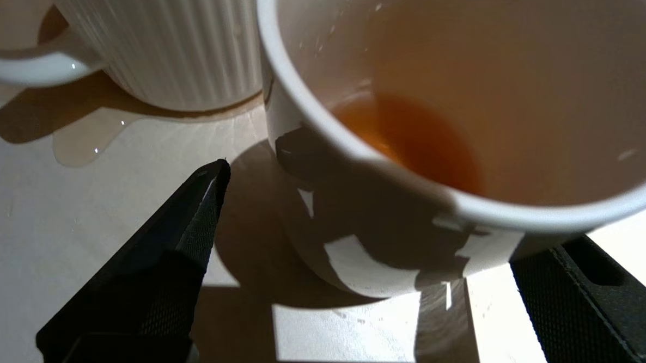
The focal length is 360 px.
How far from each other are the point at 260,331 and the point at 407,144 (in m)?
0.09

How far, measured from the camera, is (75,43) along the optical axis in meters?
0.14

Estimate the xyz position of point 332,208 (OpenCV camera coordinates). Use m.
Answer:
(0.002, 0.006, 0.074)

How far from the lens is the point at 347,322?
13.6 centimetres

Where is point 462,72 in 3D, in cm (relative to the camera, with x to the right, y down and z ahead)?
(4.5, -3.5, 11.6)

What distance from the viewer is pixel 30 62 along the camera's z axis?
0.13m

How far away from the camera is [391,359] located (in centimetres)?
13.1

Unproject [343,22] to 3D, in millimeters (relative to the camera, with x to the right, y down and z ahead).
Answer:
(6, -48, 108)

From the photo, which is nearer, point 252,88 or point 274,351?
point 274,351

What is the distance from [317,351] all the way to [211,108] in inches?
4.46

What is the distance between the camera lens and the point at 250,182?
0.15 meters

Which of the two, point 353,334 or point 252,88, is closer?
point 353,334

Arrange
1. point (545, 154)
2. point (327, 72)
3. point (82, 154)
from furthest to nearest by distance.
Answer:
1. point (82, 154)
2. point (327, 72)
3. point (545, 154)

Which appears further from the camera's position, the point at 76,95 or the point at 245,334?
the point at 76,95

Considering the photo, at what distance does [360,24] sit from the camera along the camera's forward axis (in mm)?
112

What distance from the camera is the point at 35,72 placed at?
0.13 metres

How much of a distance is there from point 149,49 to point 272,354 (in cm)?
12.0

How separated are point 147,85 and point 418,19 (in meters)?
0.11

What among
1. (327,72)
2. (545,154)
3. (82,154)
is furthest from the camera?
(82,154)

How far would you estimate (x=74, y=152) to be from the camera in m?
0.15

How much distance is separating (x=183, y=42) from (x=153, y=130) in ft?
0.17

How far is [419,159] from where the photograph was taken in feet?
0.45
